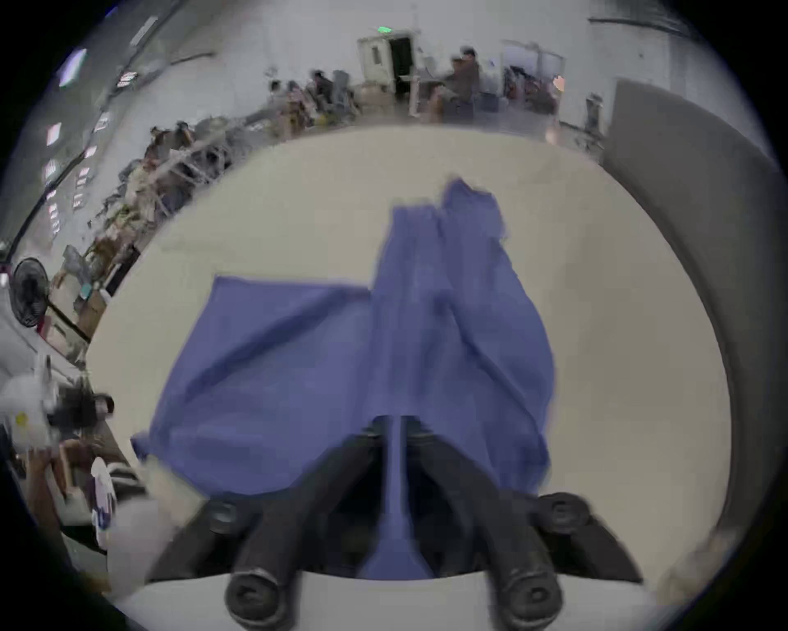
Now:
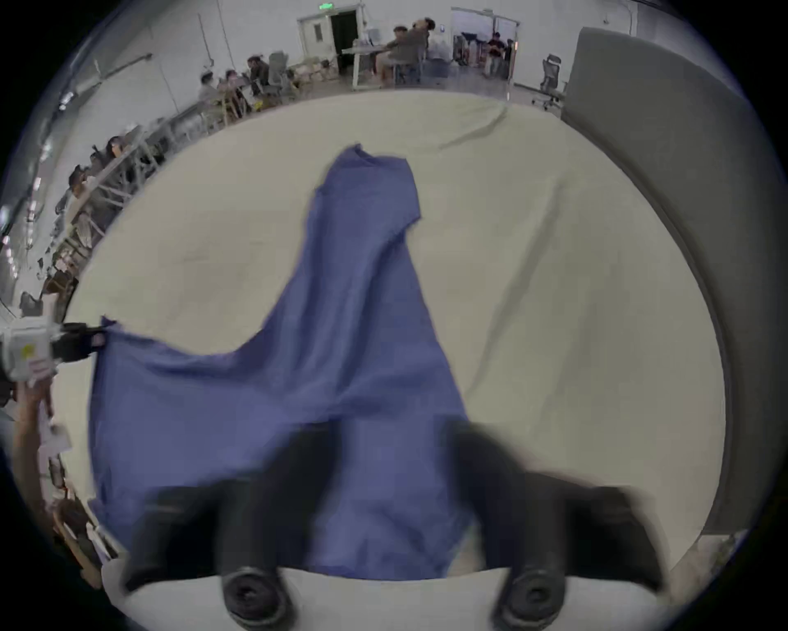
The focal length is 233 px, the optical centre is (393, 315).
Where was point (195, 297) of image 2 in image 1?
[360, 254]
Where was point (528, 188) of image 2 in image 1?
[573, 225]
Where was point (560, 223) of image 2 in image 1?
[591, 248]
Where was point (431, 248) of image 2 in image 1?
[520, 251]
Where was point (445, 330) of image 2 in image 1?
[532, 289]
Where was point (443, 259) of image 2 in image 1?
[527, 257]
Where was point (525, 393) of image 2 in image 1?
[574, 323]
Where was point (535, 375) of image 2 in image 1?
[578, 317]
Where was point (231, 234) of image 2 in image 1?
[382, 223]
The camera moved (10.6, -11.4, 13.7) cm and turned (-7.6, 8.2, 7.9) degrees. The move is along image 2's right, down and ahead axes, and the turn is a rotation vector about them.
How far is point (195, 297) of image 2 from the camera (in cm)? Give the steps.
Match in image 1: (360, 254)
Lens distortion: too large to triangulate
Depth by eye ≈ 20.6 cm
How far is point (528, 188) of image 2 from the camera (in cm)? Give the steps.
Match in image 1: (573, 225)
Lens distortion: too large to triangulate
Depth by eye ≈ 26.4 cm
